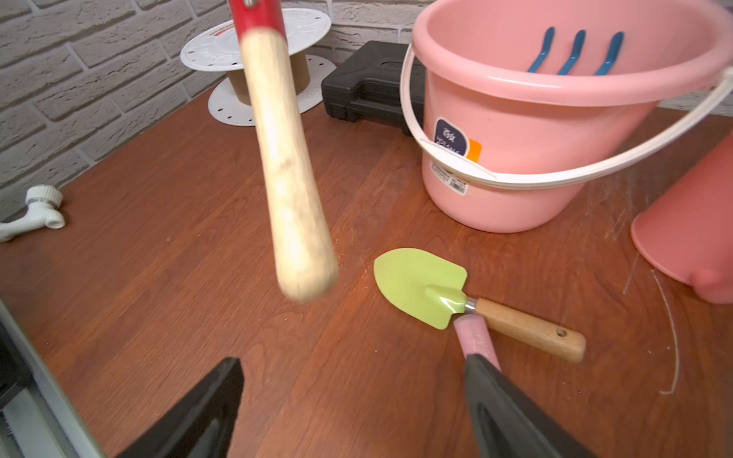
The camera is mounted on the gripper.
> Scanning this image right to left, as in Arabic, would you reach the pink bucket located at (517, 126) before or after the centre?
before
> Pushed sideways the short way to the frame's border, which border does the wooden handle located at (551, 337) hit, left or right?
right
